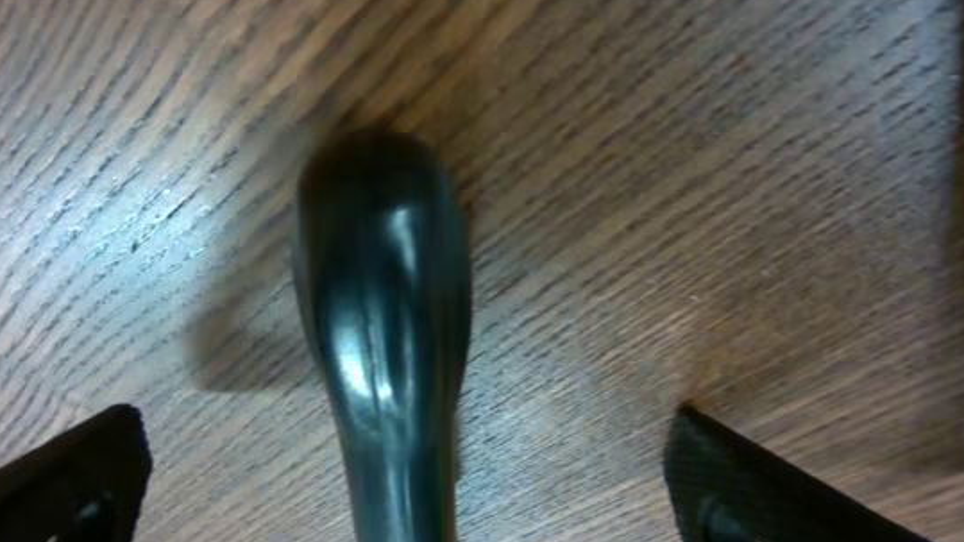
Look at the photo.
the move, not forward, that aims the claw at the black rounded handle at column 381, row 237? [mm]
Left 3 mm / up 40 mm.
